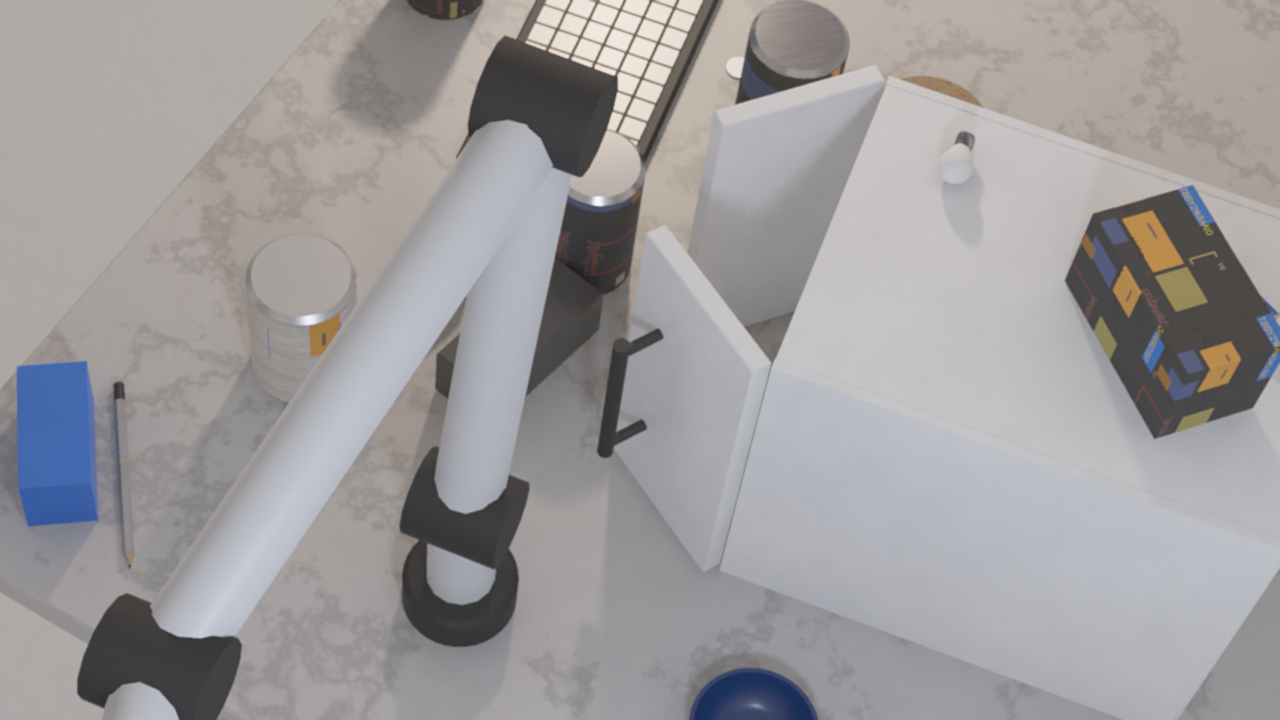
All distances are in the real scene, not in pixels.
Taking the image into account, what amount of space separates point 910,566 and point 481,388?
12.76 inches

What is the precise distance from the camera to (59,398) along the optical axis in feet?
5.370

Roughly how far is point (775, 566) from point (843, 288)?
0.239m

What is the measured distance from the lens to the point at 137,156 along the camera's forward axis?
8.705ft

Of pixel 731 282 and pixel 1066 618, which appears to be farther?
pixel 731 282

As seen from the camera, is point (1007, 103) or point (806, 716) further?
point (1007, 103)

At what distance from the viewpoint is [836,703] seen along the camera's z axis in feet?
5.339

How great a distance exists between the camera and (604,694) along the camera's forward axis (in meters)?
1.615

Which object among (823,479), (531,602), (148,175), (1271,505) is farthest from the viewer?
(148,175)

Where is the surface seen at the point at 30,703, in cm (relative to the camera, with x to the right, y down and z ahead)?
(-57.3, 32.3, 230.8)

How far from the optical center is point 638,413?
64.62 inches

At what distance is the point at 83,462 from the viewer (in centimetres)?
161.3

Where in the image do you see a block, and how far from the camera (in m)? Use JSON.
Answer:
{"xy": [56, 443], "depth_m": 1.618}

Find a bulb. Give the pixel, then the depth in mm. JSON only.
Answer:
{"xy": [958, 159], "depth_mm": 1521}

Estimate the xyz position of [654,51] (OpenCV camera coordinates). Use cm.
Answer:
(1.1, -23.7, 189.1)

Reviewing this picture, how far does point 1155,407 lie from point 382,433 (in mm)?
551

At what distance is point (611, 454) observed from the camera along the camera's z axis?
1.636 meters

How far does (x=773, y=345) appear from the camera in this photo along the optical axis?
177.4 centimetres

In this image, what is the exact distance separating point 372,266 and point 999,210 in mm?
487
